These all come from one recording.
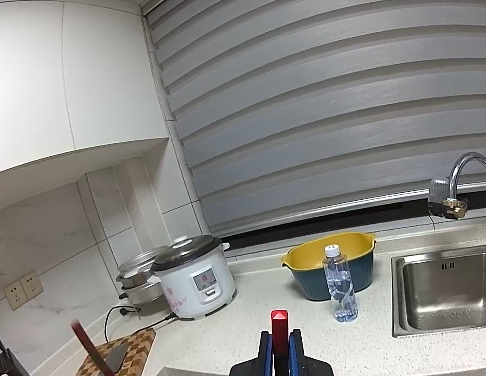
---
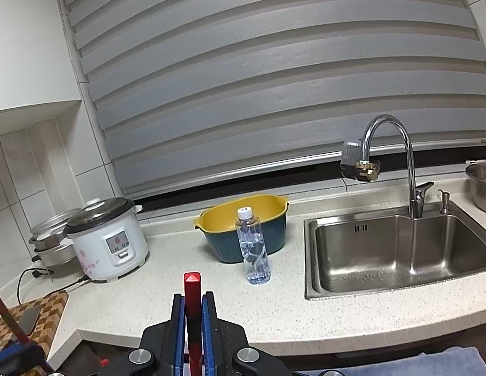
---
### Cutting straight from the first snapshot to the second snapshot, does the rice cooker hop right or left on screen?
left

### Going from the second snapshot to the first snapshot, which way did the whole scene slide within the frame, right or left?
right

